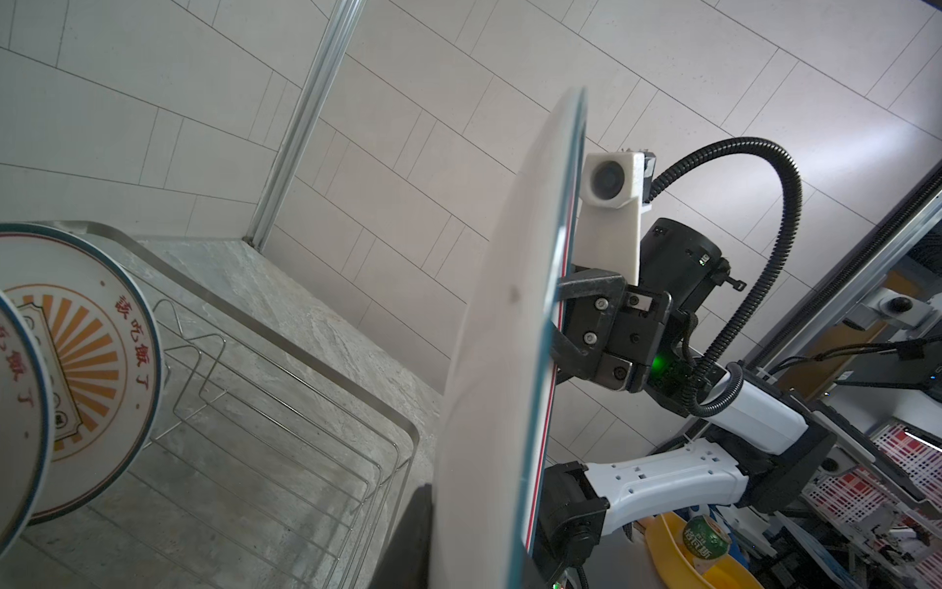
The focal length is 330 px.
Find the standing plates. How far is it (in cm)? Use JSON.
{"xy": [87, 366], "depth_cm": 22.5}
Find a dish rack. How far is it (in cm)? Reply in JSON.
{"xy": [302, 357], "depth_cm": 36.9}
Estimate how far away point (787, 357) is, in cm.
61.3
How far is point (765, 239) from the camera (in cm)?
60.1
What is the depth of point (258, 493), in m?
0.333
